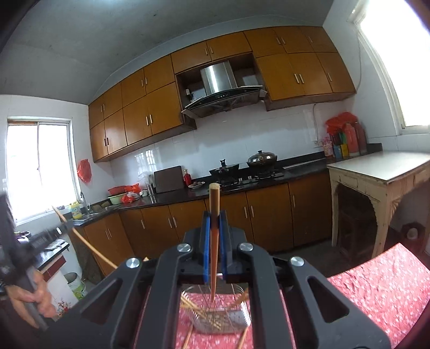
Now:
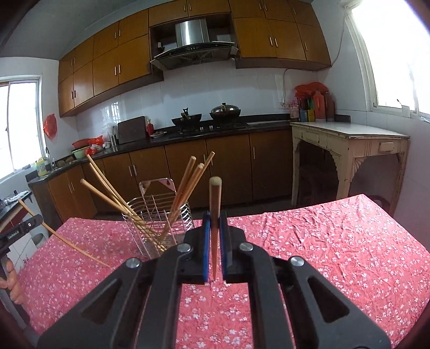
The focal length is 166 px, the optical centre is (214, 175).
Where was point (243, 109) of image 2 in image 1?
[279, 154]
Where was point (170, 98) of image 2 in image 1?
[205, 147]
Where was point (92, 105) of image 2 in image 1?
[126, 152]
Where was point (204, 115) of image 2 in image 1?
[241, 164]
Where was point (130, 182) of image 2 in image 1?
[170, 233]
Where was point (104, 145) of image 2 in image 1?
[141, 193]
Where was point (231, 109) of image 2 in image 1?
[268, 157]
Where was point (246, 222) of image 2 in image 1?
hidden
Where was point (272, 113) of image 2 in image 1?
[307, 154]
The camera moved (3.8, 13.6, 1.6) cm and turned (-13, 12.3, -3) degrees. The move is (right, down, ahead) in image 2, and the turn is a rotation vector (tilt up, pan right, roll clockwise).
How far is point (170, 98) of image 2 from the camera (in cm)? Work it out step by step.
Match in image 1: (205, 147)
Lens distortion: too large to triangulate
Depth by eye ≈ 180.4 cm
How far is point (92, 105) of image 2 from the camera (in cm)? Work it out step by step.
Match in image 1: (126, 152)
Lens distortion: too large to triangulate
Depth by eye ≈ 171.6 cm
